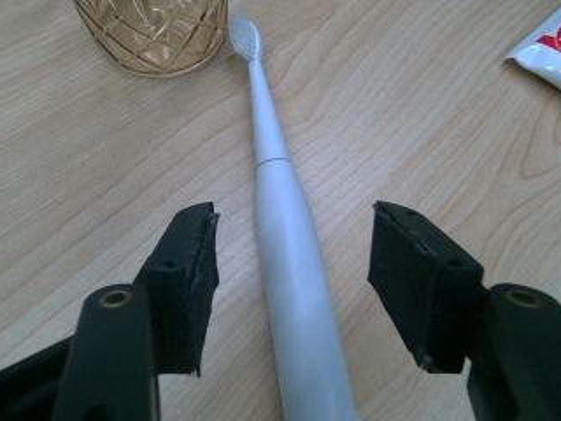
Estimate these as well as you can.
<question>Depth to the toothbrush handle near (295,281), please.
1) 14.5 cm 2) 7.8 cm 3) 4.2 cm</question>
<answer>1</answer>
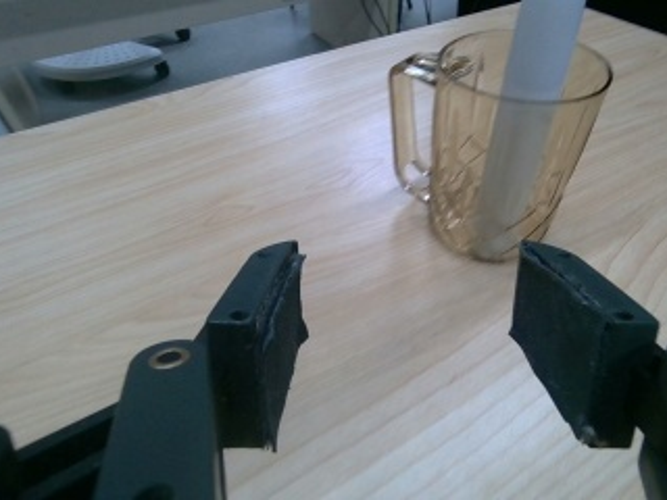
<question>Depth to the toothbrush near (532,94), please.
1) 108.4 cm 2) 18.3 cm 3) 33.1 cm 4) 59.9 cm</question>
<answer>2</answer>
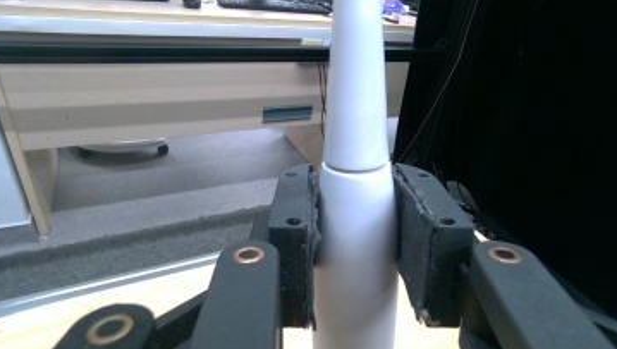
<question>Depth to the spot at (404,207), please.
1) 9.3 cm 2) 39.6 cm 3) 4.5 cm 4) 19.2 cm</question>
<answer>1</answer>
